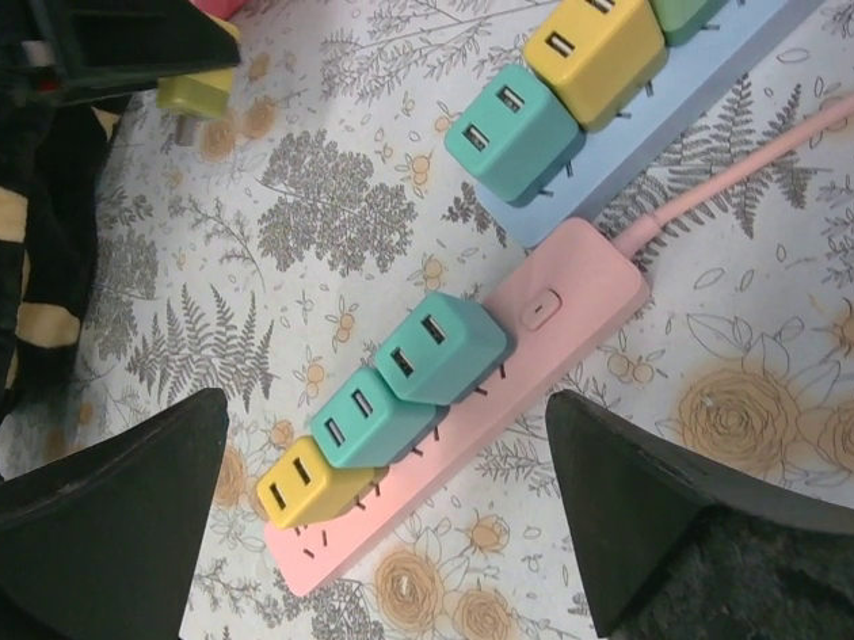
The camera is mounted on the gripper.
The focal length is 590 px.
Prompt: If you numbered the pink power strip and the yellow plug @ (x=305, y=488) from right to left, which would get number 1: the yellow plug or the pink power strip?
a: the pink power strip
b: the yellow plug
Response: a

Prompt: Say the pink power strip is blown leftward. Does it drift toward the middle or the edge of the image?
a: the edge
b: the middle
Response: b

